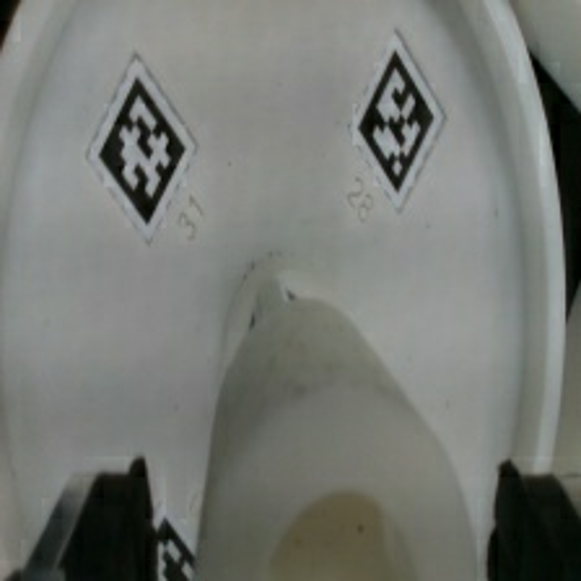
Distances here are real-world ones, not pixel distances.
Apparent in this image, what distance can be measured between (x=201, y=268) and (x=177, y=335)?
0.053ft

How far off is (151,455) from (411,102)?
4.67 inches

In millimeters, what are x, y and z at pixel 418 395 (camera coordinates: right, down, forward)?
(48, 24, 160)

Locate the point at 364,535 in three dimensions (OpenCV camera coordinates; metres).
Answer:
(0.010, 0.021, 0.060)

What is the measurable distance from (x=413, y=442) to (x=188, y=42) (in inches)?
4.40

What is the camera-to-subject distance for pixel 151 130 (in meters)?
0.140

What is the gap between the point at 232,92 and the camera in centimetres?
14.2

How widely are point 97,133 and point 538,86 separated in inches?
5.90

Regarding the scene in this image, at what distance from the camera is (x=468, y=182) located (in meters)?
0.154

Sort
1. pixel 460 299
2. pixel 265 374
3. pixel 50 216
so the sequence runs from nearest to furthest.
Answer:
1. pixel 265 374
2. pixel 50 216
3. pixel 460 299

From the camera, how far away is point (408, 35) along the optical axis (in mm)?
147

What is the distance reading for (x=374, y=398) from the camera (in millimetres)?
60

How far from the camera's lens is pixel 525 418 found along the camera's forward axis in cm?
15.8

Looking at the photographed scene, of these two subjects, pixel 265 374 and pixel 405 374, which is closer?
pixel 265 374

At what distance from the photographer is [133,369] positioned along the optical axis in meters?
0.146

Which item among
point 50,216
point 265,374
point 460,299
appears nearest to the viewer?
point 265,374

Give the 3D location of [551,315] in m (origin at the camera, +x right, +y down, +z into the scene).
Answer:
(0.092, 0.006, 0.147)

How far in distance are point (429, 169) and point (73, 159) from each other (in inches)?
4.90

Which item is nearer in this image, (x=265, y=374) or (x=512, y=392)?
(x=265, y=374)

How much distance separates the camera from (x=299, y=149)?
146 millimetres

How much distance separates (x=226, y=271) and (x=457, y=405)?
3.73 inches

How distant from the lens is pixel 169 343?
147 mm
